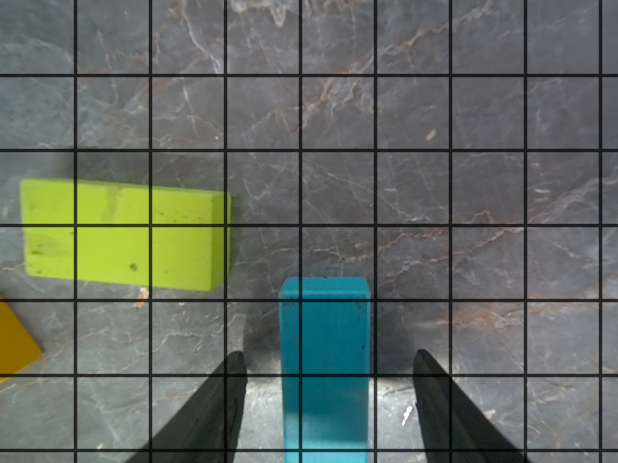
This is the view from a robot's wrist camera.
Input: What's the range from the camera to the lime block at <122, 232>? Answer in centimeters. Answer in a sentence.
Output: The lime block at <122, 232> lies at roughly 8.3 centimetres from the camera.
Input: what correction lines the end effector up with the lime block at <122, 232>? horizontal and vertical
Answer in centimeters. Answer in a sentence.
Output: Relative to where the gripper currently aims, the lime block at <122, 232> lies 6.8 centimetres left and 4.8 centimetres up.
